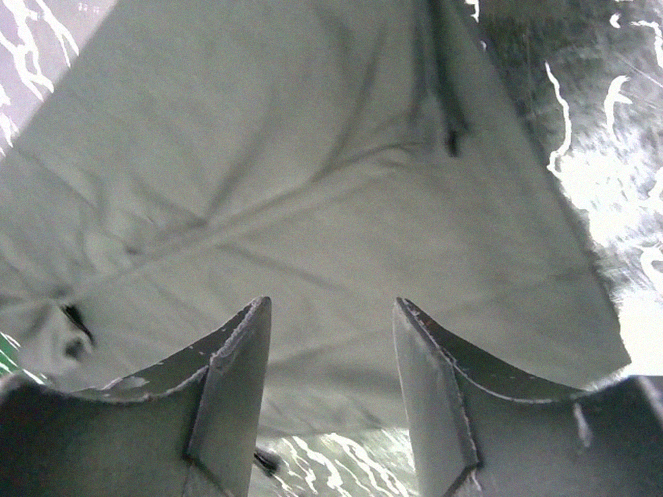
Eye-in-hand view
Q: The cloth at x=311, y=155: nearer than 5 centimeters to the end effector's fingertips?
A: No.
